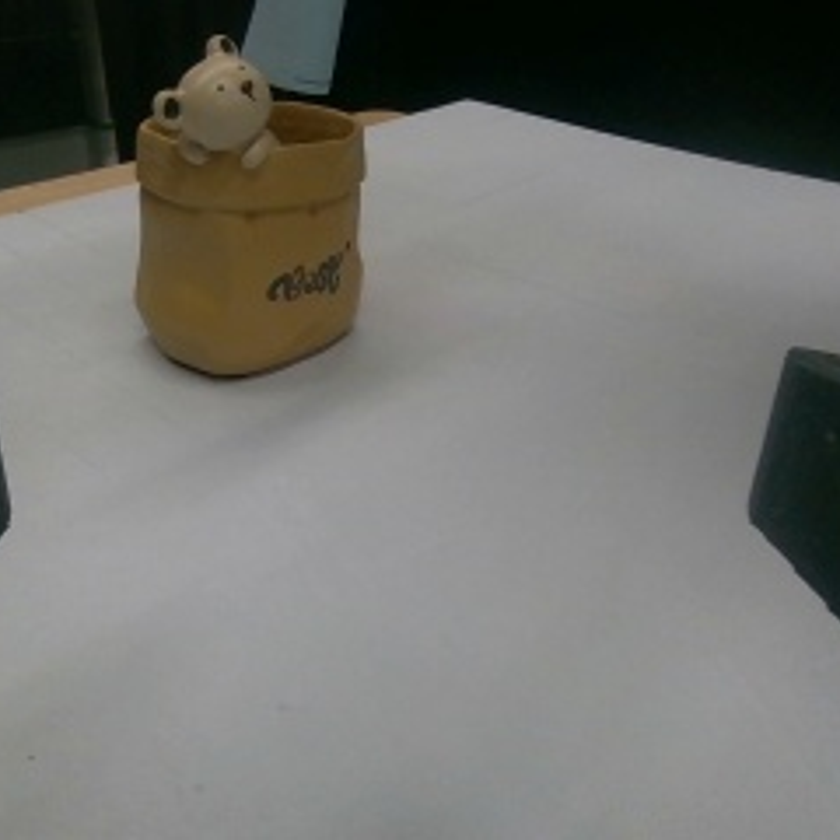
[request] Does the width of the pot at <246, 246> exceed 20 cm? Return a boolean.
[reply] false
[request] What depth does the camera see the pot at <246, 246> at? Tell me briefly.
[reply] Close to 24.1 cm.
